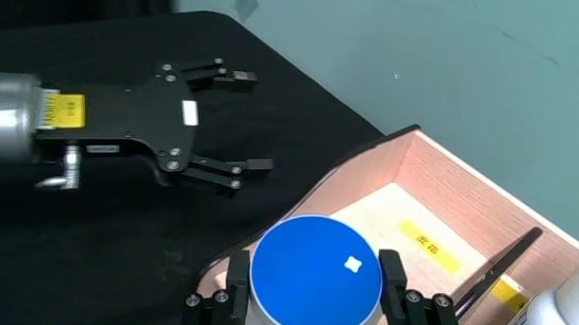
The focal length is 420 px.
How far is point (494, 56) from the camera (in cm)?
42.3
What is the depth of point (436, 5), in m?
0.457
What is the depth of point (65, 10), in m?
0.881
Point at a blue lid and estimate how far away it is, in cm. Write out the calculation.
Position in the image: (315, 272)
Edges: (250, 277), (381, 277)
Span in the image = 381 - 250 = 131 px
Actual span ~ 4.6 cm
Depth = focal length * actual span / span in the image = 420 * 4.6 / 131 = 14.7 cm
